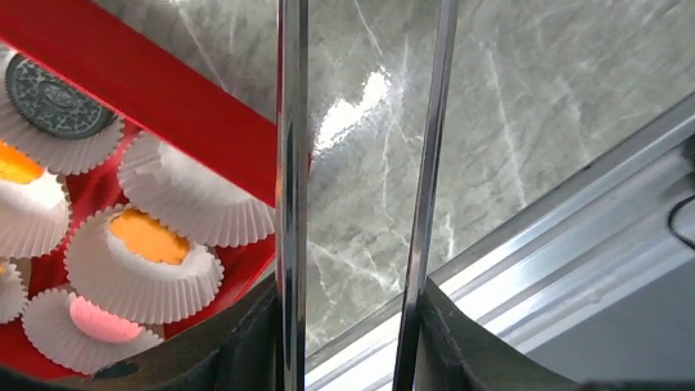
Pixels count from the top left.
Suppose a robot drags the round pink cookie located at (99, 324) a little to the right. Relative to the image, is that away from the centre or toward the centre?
toward the centre
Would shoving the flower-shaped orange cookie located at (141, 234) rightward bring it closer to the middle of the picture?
yes
